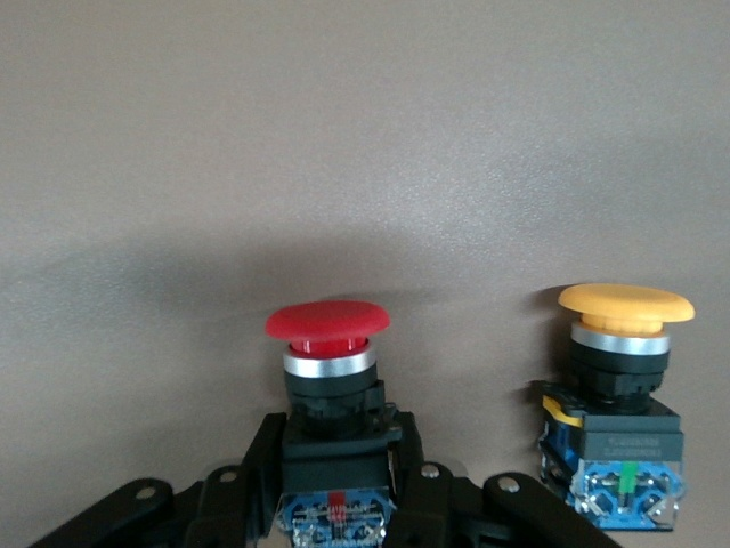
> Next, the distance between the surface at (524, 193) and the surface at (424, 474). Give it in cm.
Estimated: 10.2 cm.
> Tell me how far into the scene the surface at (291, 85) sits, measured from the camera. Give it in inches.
It's 6.1 in away.
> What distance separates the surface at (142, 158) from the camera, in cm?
About 15.5 cm from the camera.
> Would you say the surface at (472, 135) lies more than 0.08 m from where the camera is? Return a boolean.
true
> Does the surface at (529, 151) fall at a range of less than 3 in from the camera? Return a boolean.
false
